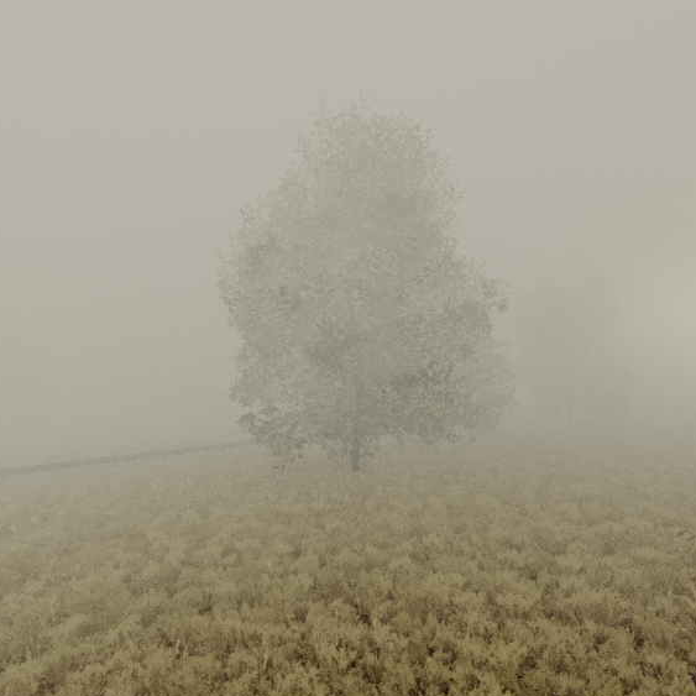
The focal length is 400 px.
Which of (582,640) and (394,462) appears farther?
(394,462)

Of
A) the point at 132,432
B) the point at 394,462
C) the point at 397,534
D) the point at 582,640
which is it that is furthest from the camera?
the point at 132,432

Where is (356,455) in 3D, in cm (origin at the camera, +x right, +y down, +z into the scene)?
(46, 567, 2037)

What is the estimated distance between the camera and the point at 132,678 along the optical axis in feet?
19.1

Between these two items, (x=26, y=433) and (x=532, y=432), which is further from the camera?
(x=26, y=433)

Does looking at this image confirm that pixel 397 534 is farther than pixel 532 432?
No

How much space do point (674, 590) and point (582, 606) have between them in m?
2.89

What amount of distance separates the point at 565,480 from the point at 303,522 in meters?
11.6

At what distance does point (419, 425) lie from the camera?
69.6 feet

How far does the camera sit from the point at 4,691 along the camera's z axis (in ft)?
17.8

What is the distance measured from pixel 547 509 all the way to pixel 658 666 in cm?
740

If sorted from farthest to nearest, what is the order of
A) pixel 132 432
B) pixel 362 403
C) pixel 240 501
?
1. pixel 132 432
2. pixel 362 403
3. pixel 240 501

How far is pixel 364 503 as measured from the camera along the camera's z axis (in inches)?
545

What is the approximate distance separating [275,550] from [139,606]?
3555 mm

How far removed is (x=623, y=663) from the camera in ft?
18.3

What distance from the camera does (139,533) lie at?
11.6 metres

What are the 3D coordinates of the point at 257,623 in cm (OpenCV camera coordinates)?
(-153, 471, 650)

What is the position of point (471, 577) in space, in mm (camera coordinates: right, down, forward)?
(2647, 4941, 8233)

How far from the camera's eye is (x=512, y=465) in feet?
69.7

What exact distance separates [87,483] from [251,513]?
38.0 ft

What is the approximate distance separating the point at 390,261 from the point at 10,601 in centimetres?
1479
